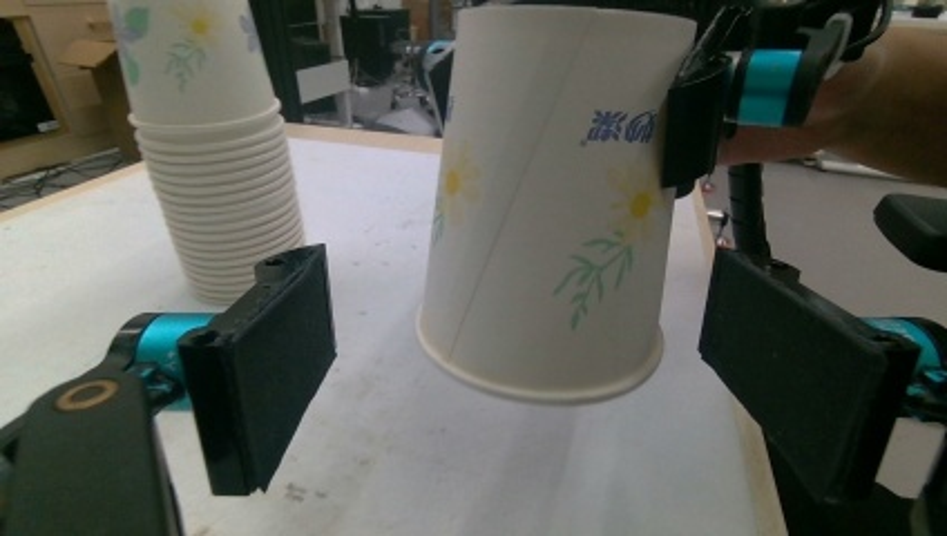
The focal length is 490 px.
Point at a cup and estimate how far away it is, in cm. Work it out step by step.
Location: (541, 311)
Opposite edges: (437, 191), (671, 215)
Size in pixels = √((671 - 437)² + (215 - 191)²) = 235 px
Actual size ≈ 5.4 cm
Depth = focal length × actual size / size in pixels = 490 × 5.4 / 235 = 11.3 cm
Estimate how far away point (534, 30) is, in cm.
9.1
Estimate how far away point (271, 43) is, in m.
1.218
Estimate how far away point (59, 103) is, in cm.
216.7
